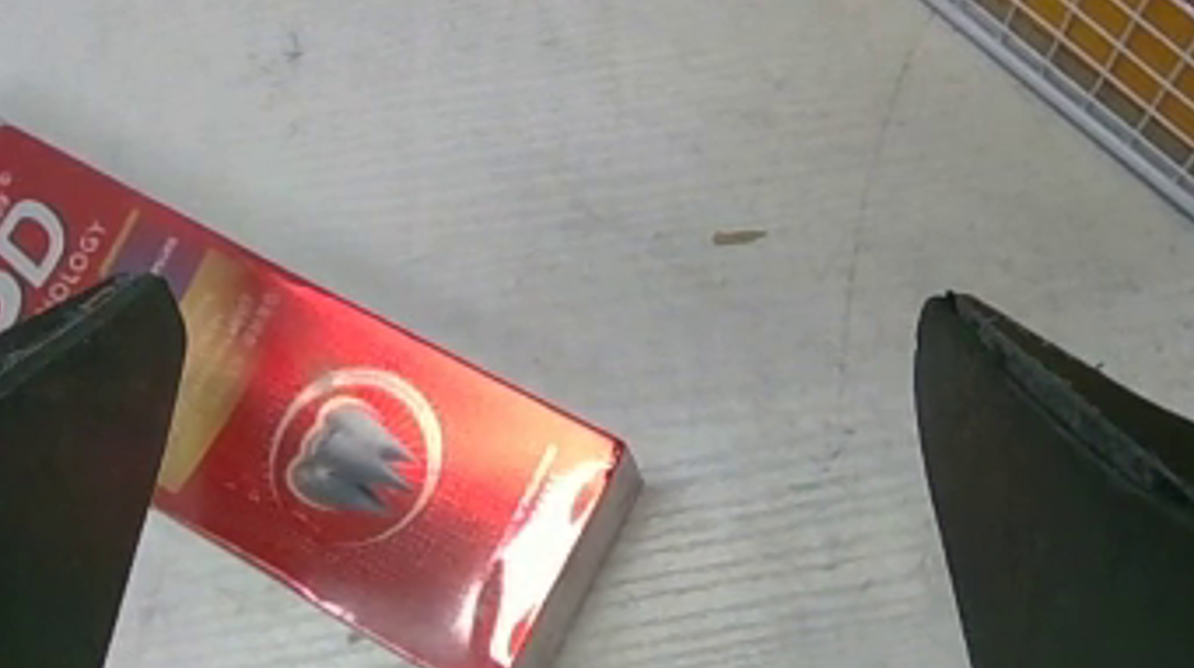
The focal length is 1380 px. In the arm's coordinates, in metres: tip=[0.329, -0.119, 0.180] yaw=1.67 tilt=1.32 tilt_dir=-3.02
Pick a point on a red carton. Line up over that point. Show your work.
Red carton: at (435, 505)
Going straight down, the gripper lands at: (644, 556)
Gap right in the picture ≈ -0.037 m
Gap up in the picture ≈ 0.004 m
Picture right, in the arm's axes = (cos(yaw), sin(yaw)) = (cos(1.67), sin(1.67)) = (-0.099, 0.995)
Picture up, in the arm's axes = (-sin(yaw), cos(yaw)) = (-0.995, -0.099)
Move = gap right · picture right + gap up · picture up = -0.037 · (-0.099, 0.995) + 0.004 · (-0.995, -0.099) = (0.000, -0.037) m
Target = tip + move = (0.329, -0.119) + (0.000, -0.037) = (0.329, -0.156) m
Length of the move = √(0.000² + (-0.037)²) = 0.037 m
Lined up before the move (within 0.02 m)? 0.037 ≥ 0.02, so no
